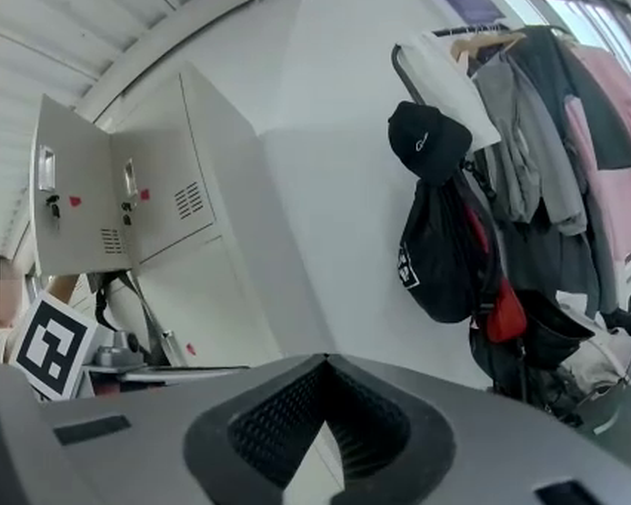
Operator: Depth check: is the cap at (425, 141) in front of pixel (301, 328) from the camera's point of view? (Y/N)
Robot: Y.
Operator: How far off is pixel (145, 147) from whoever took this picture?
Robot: 46.3 centimetres.
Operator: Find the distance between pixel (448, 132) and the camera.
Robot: 44.5 centimetres.
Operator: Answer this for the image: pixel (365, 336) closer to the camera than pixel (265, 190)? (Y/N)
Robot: N.
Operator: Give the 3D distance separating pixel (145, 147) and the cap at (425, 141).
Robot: 69.9 centimetres.
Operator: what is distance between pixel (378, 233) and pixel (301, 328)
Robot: 45.3 centimetres.
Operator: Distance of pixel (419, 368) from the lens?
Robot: 82.1 centimetres.
